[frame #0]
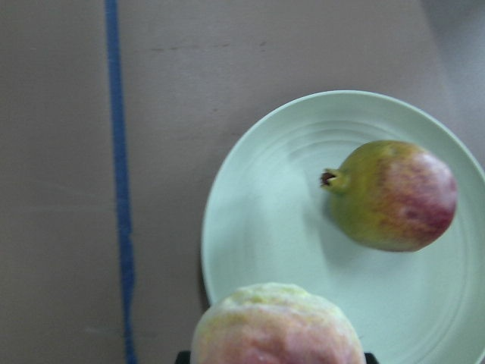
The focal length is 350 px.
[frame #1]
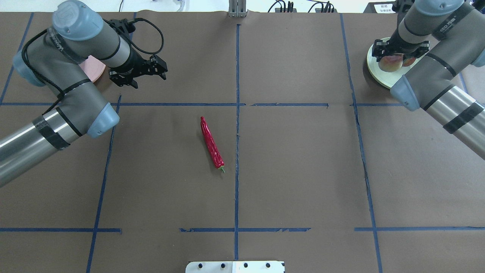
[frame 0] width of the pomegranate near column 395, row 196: 7.7 centimetres.
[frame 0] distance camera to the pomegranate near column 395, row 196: 20.9 centimetres.
